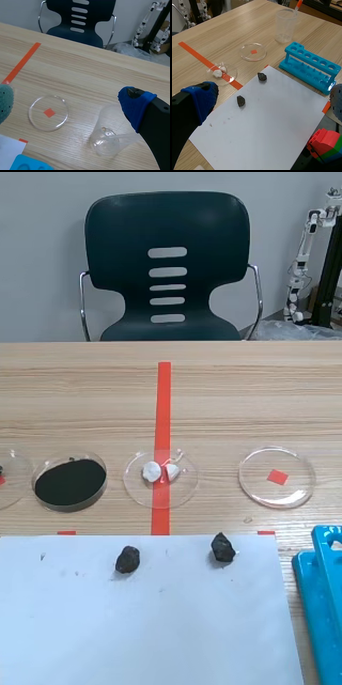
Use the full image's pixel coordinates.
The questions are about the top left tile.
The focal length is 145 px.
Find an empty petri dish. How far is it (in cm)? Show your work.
Location: (48, 112)
Opposite edges: (28, 113), (68, 113)
Span in the image = 68 - 28 = 40 px
Actual span: about 9.2 cm
Distance = focal length * actual span / span in the image = 145 * 9.2 / 40 = 33.4 cm
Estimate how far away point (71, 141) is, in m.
0.306
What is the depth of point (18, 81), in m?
0.387
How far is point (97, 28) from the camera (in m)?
1.509
